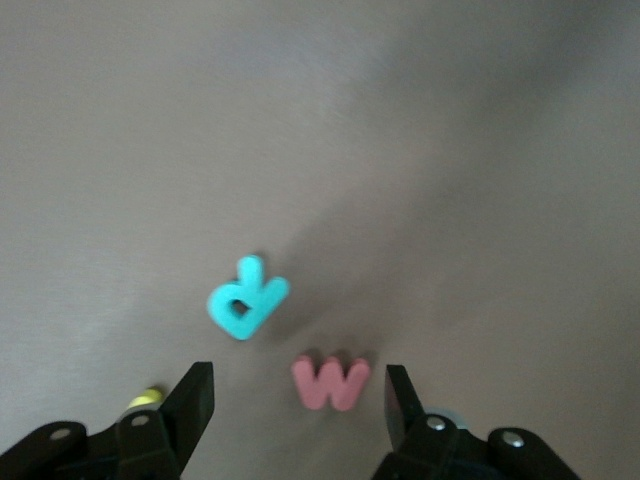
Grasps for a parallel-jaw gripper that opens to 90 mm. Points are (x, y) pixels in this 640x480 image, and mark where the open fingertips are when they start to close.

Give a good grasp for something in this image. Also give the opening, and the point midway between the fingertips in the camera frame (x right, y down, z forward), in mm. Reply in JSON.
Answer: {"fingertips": [[248, 358], [400, 401]], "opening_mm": 78, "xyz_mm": [1, 66, 189]}

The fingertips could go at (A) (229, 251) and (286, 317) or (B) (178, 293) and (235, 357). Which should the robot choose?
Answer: A

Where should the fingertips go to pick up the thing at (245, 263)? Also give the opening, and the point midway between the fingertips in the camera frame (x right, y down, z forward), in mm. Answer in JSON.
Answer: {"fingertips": [[207, 263], [288, 326]], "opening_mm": 48, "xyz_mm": [-35, 24, 181]}

